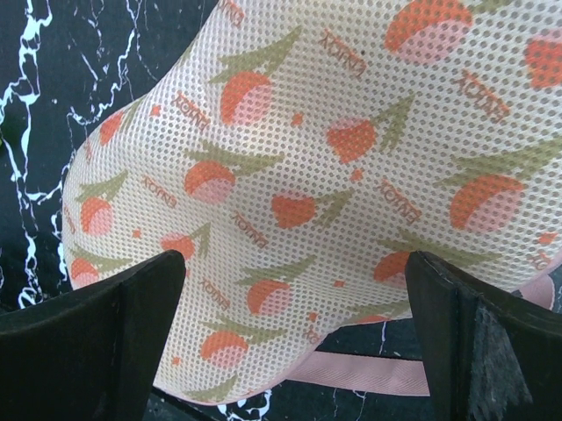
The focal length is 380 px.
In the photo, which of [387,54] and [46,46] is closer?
[387,54]

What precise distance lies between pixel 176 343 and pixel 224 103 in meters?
0.140

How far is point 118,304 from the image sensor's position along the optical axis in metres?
0.101

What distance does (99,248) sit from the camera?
0.230 meters

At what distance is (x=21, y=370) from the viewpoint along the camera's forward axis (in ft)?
0.225

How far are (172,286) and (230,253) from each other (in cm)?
5.5

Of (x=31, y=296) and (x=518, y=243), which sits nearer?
(x=518, y=243)

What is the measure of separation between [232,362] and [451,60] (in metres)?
0.183

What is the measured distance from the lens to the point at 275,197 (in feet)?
0.571

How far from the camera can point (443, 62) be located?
13.0cm

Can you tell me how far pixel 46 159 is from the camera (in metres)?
0.289

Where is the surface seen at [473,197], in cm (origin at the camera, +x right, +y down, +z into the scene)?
(7.5, -0.5, 14.1)

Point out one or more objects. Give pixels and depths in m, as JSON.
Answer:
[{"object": "bag", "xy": [355, 149], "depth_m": 0.158}]

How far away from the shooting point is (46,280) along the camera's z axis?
1.101 feet

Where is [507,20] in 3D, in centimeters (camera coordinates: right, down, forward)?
(7.3, -6.2, 11.7)

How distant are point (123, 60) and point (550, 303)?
0.270 metres

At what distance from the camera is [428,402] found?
8.96 inches

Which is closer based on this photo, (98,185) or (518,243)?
(518,243)
